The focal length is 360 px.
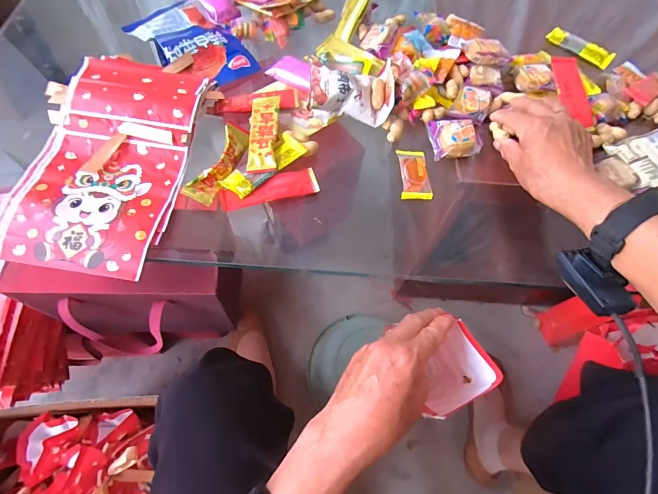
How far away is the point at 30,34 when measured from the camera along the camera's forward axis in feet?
2.47

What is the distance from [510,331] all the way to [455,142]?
582 millimetres

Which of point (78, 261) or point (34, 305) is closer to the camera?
point (78, 261)

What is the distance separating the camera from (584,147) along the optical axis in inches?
14.72

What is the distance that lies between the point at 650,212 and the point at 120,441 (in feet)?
2.09

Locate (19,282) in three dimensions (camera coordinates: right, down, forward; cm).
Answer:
(-39.9, 4.7, 45.5)

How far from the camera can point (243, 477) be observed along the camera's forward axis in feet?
0.96

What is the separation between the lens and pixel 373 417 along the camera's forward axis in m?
0.27

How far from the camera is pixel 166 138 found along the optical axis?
40.7cm

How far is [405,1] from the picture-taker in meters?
0.87

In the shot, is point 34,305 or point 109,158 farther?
point 34,305

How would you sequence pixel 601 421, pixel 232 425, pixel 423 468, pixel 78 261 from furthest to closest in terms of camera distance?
pixel 423 468, pixel 601 421, pixel 78 261, pixel 232 425

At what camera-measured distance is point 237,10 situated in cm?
53.7

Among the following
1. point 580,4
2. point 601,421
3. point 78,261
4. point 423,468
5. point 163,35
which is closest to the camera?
point 78,261

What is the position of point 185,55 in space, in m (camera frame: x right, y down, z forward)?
(-0.189, -0.251, 0.474)

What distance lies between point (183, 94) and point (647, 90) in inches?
23.40

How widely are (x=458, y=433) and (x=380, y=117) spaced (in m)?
0.66

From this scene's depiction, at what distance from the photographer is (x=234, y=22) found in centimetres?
51.5

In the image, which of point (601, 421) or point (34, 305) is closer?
point (601, 421)

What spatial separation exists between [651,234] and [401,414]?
0.782 feet

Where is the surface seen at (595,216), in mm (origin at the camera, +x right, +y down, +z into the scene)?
(235, -26, 319)

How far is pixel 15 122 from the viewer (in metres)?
1.12

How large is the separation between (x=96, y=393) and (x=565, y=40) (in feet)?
3.60
